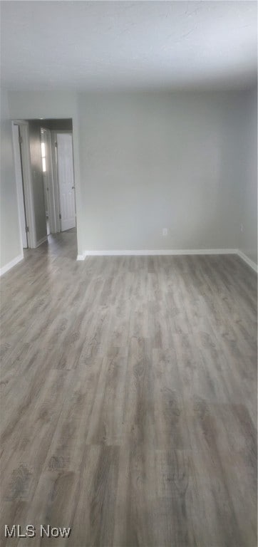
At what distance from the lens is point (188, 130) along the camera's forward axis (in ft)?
19.7

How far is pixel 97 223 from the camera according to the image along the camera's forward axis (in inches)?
252

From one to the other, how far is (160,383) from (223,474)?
34.7 inches

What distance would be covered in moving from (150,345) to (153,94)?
13.6 feet

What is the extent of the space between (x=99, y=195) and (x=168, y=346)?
3.58 m

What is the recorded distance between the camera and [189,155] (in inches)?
241

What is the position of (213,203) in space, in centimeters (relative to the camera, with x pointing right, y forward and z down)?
(133, 627, -111)

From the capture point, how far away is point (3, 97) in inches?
214

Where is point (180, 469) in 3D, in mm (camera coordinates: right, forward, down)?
(260, 1999, 985)

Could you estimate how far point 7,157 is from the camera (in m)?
5.62

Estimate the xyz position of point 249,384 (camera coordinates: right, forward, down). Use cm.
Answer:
(83, 274, 77)

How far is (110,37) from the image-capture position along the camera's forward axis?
319 cm

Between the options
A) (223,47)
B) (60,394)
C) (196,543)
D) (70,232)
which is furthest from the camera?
(70,232)

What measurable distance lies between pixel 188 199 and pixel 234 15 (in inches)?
141

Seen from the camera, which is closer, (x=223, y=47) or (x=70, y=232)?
(x=223, y=47)

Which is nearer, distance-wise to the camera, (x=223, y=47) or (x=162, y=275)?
(x=223, y=47)

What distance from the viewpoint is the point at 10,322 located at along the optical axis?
3.87 metres

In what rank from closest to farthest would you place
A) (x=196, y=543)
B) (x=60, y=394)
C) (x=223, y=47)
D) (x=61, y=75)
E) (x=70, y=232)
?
(x=196, y=543) → (x=60, y=394) → (x=223, y=47) → (x=61, y=75) → (x=70, y=232)

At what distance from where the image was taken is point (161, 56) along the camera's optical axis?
12.4ft

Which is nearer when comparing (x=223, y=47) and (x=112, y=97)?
(x=223, y=47)

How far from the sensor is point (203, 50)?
3.58 m

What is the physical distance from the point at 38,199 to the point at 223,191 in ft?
11.1

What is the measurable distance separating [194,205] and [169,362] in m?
3.74
